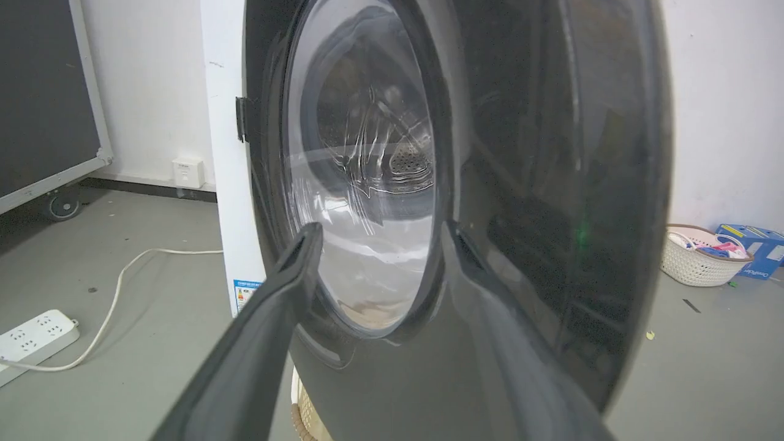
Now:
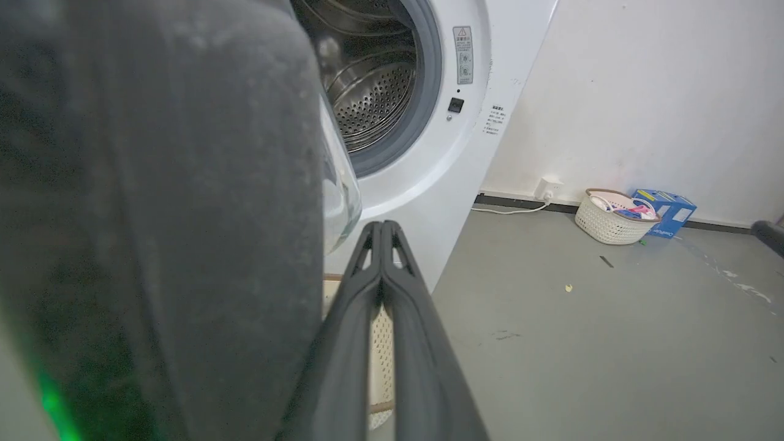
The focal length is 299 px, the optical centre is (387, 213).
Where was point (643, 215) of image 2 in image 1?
[731, 254]
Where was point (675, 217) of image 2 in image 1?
[769, 255]
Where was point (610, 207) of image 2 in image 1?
[691, 244]
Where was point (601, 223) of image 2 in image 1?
[682, 263]
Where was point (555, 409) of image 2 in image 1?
out of view
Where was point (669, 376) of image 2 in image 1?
out of view
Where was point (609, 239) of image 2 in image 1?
[693, 281]
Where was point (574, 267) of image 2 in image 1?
[654, 312]
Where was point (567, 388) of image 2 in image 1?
out of view
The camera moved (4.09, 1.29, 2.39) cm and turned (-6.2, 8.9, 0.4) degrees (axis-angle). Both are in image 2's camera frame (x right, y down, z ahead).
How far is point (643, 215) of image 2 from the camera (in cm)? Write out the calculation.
In image 1: (731, 254)
Lens distortion: too large to triangulate
Depth by eye ≈ 118.8 cm
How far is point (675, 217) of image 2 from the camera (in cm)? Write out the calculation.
In image 1: (769, 255)
Lens distortion: too large to triangulate
Depth by eye ≈ 130.3 cm
